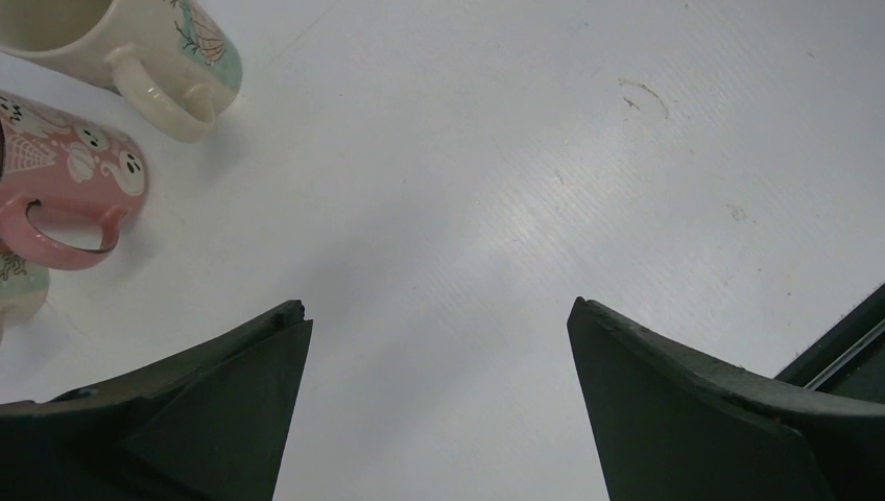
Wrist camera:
Which edge of the photo, left or right, is the mug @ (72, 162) nearer to? left
If the image were rotated a full 360 degrees, which side would the handle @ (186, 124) be on, left or right? left
With sorted(objs, key=lambda o: o.x), would the handle appear before or after a detection at the image's centre column? before
Which sideways direction, left or right, would not bring the gripper nearer to the mug as the camera sees it? right
